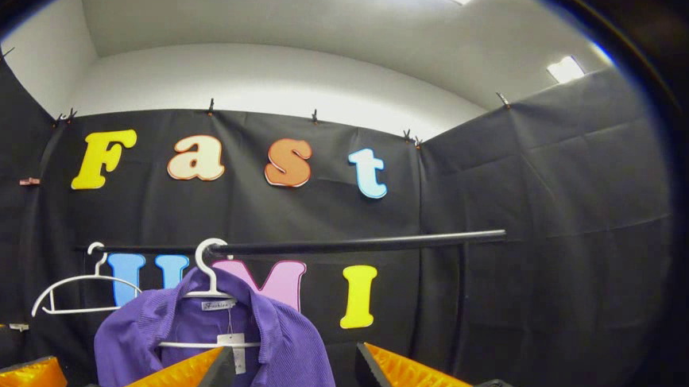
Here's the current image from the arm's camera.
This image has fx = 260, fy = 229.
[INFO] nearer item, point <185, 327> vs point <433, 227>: Point <185, 327>
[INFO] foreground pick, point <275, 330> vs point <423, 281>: Point <275, 330>
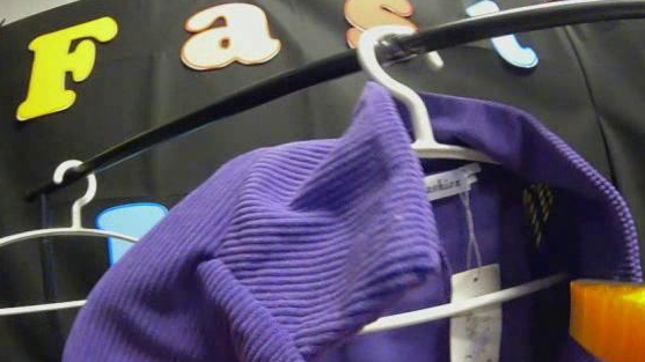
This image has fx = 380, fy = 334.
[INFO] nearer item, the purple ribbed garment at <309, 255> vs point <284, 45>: The purple ribbed garment at <309, 255>
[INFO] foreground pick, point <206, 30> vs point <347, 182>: Point <347, 182>
